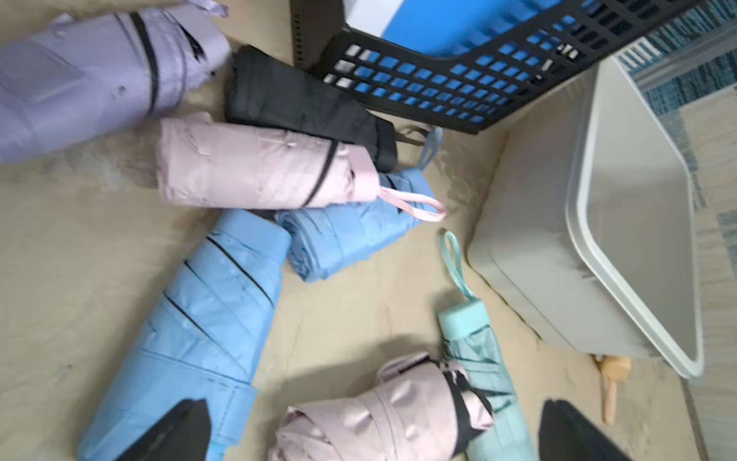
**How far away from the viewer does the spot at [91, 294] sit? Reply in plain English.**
Somewhere near 9.1 inches.

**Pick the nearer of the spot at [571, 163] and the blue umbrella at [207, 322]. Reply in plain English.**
The blue umbrella at [207, 322], I think.

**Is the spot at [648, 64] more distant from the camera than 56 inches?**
No

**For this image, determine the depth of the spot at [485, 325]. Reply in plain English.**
It's 14.7 inches away.

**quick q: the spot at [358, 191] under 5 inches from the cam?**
No

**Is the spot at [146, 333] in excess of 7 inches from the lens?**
Yes

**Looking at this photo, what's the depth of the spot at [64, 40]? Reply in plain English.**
Roughly 8.6 inches from the viewpoint.

